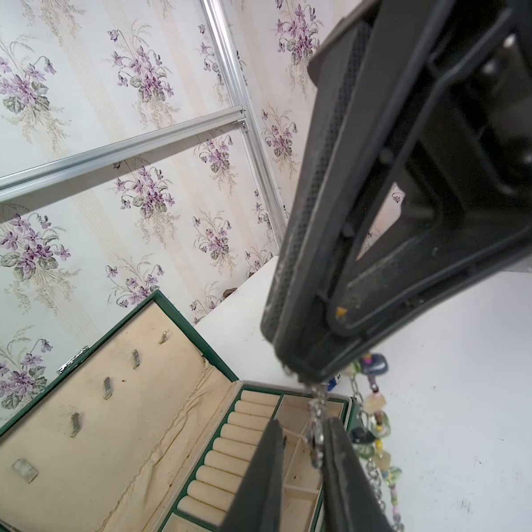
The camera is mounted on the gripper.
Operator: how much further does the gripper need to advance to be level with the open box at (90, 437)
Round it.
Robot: 13 centimeters
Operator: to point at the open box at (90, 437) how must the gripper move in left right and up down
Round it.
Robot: 22 centimeters left / 20 centimeters down
